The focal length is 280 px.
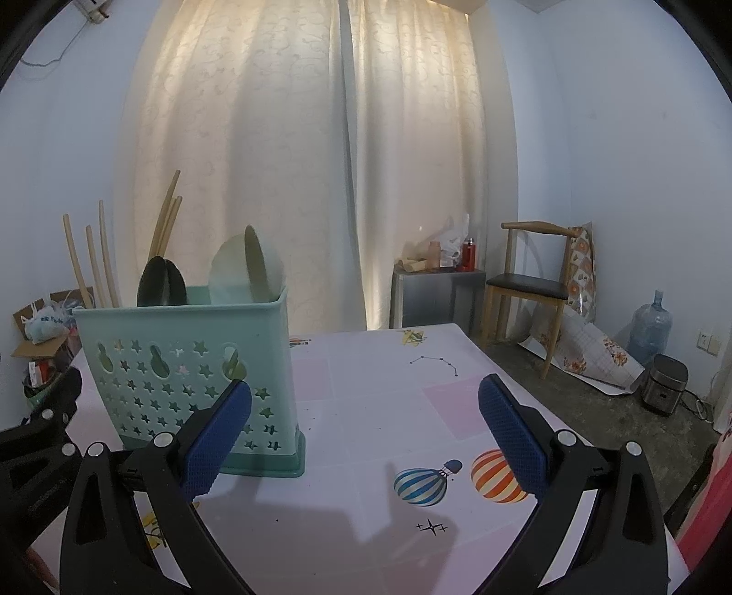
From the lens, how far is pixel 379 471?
196 millimetres

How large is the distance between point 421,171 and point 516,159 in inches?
22.63

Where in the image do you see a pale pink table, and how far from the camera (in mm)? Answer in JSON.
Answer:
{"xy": [379, 398], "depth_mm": 294}

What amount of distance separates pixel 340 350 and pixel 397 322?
3.615 ft

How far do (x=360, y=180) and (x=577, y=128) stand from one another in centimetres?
153.1

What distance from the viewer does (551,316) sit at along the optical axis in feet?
4.430

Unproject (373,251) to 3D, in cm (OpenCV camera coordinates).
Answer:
(4.1, -26.8, 149.0)

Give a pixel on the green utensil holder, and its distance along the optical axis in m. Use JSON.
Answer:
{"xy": [192, 366], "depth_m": 0.135}

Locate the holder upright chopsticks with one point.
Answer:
(94, 262)

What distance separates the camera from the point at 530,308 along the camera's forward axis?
5.073ft

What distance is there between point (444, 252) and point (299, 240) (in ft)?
2.543

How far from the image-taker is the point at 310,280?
1401 mm

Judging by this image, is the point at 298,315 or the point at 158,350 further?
the point at 298,315

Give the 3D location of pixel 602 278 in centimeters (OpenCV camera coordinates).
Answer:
(149.7, -14.3, 130.1)

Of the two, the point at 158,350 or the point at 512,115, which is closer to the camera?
the point at 158,350

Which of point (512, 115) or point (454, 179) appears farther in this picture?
point (454, 179)

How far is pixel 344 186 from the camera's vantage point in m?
1.372

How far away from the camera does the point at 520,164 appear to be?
4.208 ft

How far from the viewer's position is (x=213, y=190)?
1.184 m

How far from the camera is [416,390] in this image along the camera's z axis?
1.013ft
